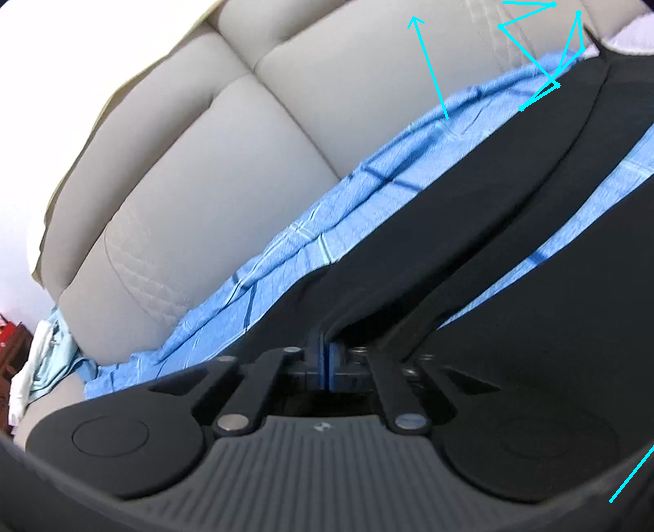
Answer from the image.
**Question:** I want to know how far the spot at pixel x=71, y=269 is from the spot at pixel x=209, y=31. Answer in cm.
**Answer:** 53.4

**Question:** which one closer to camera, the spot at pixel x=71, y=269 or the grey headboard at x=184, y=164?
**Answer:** grey headboard at x=184, y=164

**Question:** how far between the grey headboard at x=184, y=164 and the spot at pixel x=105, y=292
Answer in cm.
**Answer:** 28.4

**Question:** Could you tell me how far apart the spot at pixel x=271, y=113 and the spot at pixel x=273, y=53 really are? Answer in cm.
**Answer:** 10.0

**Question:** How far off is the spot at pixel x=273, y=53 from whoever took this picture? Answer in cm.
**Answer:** 37.1

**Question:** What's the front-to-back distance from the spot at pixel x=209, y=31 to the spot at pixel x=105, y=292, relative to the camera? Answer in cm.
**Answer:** 8.3

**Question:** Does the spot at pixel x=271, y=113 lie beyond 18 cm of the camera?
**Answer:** Yep

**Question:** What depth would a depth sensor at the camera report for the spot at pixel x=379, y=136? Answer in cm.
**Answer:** 37.5

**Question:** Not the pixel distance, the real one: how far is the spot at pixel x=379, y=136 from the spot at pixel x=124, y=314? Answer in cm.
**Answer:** 50.3

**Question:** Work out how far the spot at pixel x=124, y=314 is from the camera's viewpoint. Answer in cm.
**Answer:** 45.7

